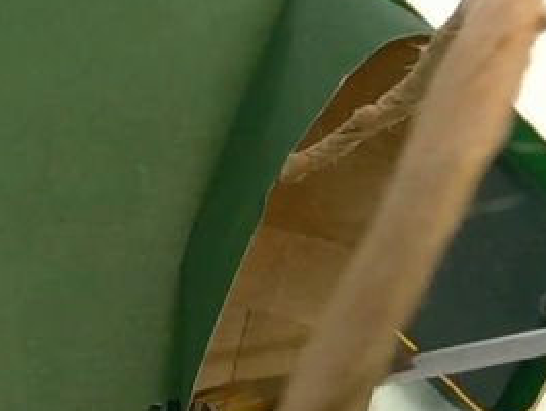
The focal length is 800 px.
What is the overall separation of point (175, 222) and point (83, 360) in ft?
0.120

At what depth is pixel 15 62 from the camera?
0.608 ft

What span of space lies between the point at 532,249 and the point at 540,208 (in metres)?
0.031

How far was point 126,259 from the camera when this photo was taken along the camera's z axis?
176 millimetres

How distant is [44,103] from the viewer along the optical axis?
0.600 feet

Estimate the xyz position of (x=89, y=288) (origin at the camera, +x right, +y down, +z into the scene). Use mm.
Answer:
(-41, 19, 175)

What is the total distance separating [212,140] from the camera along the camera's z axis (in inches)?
7.15

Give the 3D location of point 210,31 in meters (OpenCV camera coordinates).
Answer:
(-0.014, -0.039, 0.185)

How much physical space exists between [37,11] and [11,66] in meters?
0.014

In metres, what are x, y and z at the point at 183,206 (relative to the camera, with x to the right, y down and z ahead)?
(-0.020, 0.000, 0.179)

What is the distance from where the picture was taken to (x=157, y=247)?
177 mm

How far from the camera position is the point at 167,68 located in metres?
0.184

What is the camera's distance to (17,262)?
0.577 ft

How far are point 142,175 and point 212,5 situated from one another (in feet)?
0.138

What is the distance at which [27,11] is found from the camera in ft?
0.616

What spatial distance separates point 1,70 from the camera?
0.185 m
